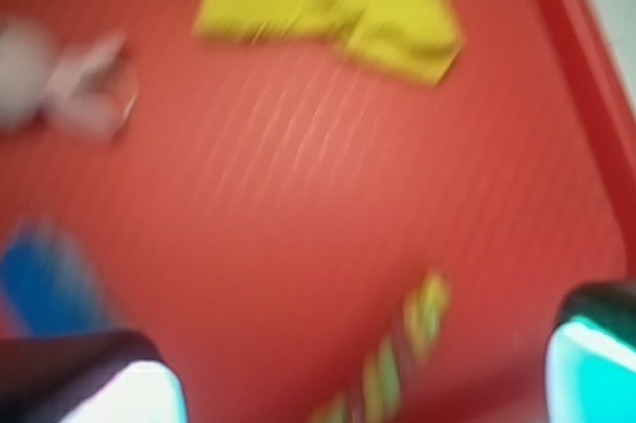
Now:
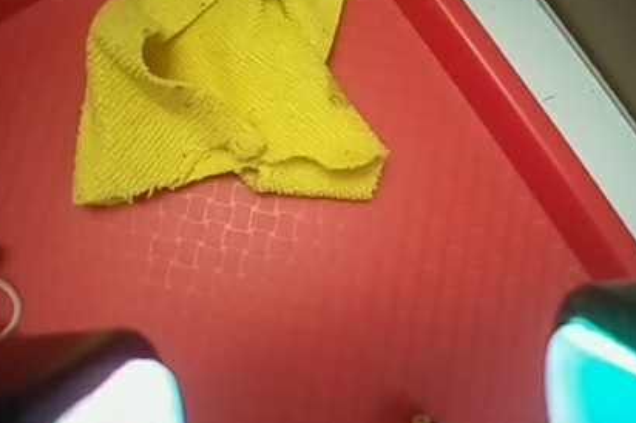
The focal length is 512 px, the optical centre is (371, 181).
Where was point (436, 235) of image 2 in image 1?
[485, 130]
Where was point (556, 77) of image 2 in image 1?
[629, 24]
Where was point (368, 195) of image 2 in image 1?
[434, 81]
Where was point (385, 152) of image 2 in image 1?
[457, 48]
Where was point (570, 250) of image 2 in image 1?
[598, 175]
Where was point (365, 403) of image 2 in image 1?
[390, 250]
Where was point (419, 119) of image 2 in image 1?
[496, 28]
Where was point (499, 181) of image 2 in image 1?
[552, 99]
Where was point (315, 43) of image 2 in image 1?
out of view
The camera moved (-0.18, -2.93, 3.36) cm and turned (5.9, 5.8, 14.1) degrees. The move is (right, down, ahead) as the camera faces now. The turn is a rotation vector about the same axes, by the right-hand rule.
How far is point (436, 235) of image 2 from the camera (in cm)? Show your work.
Match in image 1: (485, 130)
Lens distortion: small
Corrected for the turn = (485, 130) rotated by (-5.9, -5.8, -14.1) degrees = (422, 163)
Disparity in y = 163 − 235 = -72 px
Pixels from centre = 163 − 181 = -18 px
Depth = (focal length × move down − pixels from centre × move ahead) ÷ disparity = (512 × (-2.93) − (-18) × 3.36) ÷ (-72) = (-1500.16 − (-60.48)) ÷ (-72) = -1439.68 ÷ (-72) = 20.0 cm
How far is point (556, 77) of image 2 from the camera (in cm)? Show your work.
Match in image 1: (629, 24)
Lens distortion: too large to triangulate
Depth ≈ 22.4 cm
